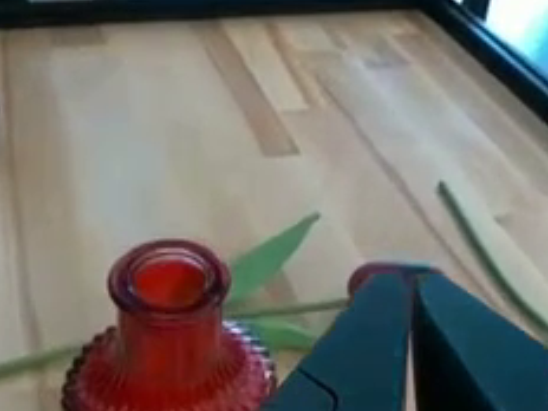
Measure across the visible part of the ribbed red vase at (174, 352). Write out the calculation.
Actual span ≈ 5.3 cm
Opposite edges: (77, 355), (266, 350)
Apparent span = √((266 − 77)² + (355 − 350)²) = 189 px
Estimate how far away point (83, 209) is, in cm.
40.5
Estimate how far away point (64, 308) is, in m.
0.347
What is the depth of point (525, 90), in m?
0.568
